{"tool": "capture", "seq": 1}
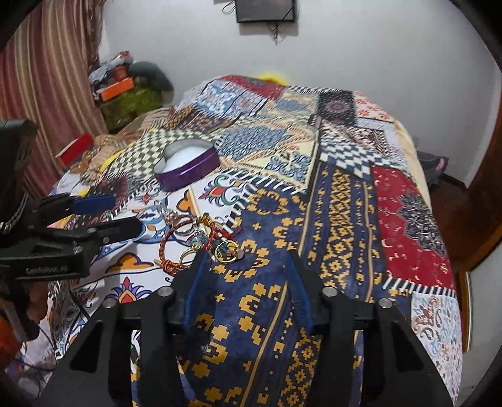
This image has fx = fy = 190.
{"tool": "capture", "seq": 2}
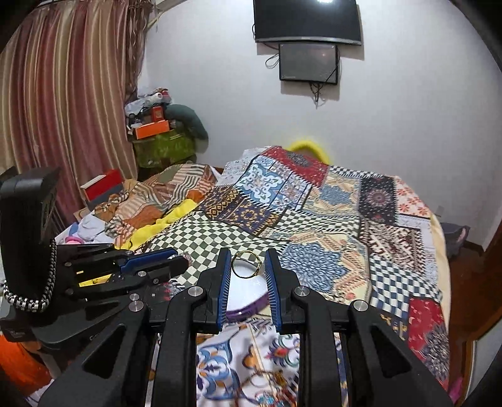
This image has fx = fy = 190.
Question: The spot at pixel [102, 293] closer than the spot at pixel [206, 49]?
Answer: Yes.

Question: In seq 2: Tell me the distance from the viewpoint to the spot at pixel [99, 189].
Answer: About 95.8 cm.

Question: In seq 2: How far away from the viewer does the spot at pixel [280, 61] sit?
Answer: About 101.0 cm.

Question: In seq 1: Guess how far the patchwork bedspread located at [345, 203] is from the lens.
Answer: About 20.5 cm.

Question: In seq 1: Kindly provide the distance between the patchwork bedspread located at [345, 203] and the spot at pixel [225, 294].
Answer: About 16.9 cm.

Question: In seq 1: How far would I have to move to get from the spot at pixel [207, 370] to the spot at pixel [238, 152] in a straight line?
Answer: About 29.3 cm.

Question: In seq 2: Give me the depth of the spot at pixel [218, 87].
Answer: About 137.8 cm.

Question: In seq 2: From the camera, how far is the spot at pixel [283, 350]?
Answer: About 17.5 cm.

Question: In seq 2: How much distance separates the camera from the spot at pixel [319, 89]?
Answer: About 105.9 cm.

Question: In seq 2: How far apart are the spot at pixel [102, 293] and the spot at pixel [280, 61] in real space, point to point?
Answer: About 141.6 cm.

